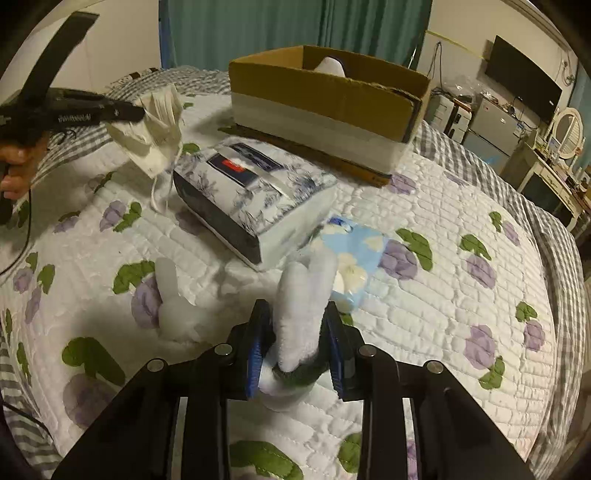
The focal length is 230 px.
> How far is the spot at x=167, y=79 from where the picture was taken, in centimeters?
Roughly 48.7 cm from the viewpoint.
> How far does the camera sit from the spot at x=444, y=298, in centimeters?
Roughly 16.1 cm from the viewpoint.
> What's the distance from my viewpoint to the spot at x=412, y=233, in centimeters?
About 20.1 cm.
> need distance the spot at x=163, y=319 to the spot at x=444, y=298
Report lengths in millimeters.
They're about 215 mm apart.
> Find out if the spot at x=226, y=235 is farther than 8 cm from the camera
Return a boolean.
True
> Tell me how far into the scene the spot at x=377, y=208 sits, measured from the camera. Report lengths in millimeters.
Somewhere near 221 mm.
